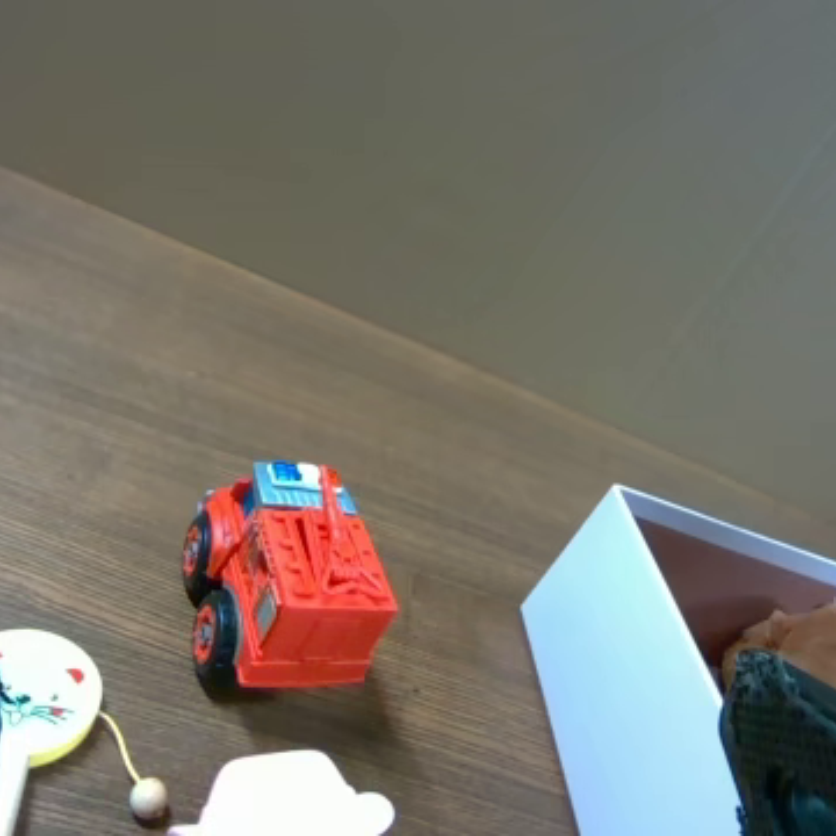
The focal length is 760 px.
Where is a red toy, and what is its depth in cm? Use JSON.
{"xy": [284, 577], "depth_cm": 25.7}
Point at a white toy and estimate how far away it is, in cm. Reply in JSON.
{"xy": [279, 793], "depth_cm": 22.0}
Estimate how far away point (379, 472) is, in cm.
45.6
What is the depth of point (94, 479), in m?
0.354
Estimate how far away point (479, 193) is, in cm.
56.9
